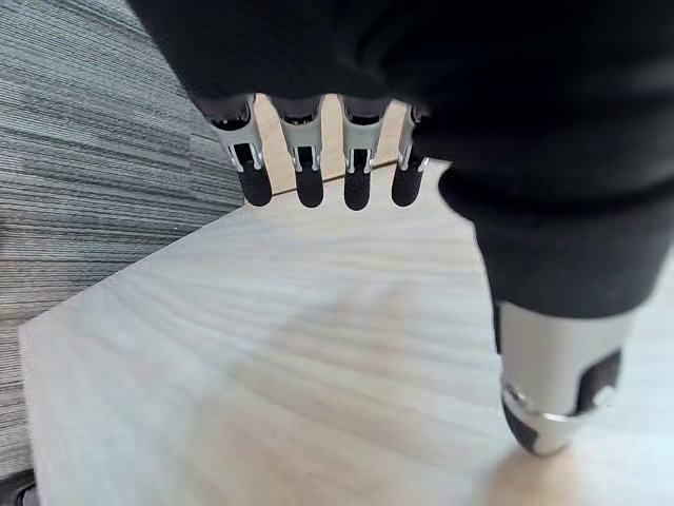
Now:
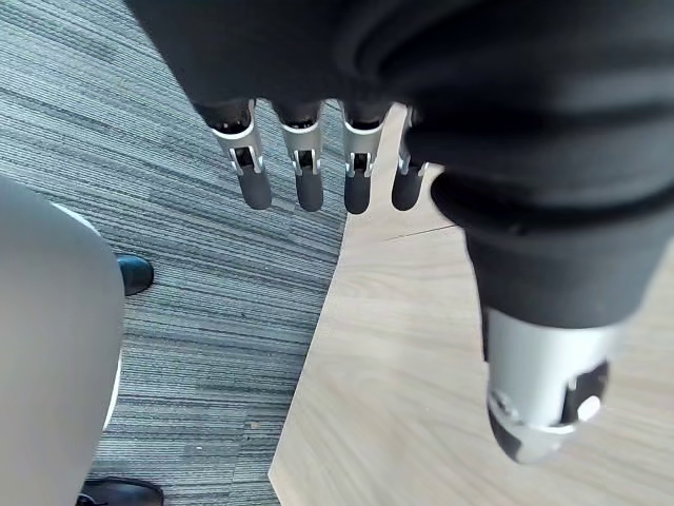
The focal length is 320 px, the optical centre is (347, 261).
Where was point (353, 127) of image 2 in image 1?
on the gripper
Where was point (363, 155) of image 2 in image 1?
on the gripper
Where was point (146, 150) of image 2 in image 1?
[5, 114]
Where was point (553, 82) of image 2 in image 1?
on the gripper
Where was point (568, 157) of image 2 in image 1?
on the gripper
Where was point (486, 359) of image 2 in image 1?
on the gripper
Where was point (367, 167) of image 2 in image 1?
on the gripper
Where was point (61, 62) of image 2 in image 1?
out of view
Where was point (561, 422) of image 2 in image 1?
on the gripper
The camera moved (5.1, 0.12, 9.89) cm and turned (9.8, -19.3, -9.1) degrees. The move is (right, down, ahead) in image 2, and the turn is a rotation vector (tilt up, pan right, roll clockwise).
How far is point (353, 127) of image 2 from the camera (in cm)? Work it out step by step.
In image 1: it moves with the camera, so can't triangulate
Estimated depth ≈ 13.1 cm
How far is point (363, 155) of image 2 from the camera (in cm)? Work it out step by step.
In image 1: it moves with the camera, so can't triangulate
Estimated depth ≈ 14.6 cm
